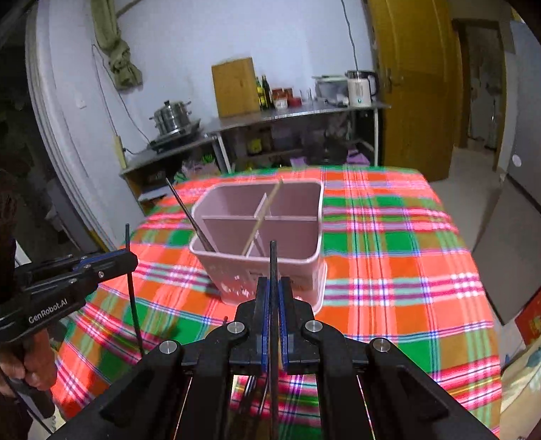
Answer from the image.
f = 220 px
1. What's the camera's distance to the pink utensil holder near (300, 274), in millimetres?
208 millimetres
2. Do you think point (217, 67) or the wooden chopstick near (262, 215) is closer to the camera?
the wooden chopstick near (262, 215)
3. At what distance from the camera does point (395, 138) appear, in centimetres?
133.1 centimetres
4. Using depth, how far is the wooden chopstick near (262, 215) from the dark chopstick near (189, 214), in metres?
0.088 metres
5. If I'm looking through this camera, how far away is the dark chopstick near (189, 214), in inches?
9.8 inches
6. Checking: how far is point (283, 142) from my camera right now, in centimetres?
157.9 centimetres
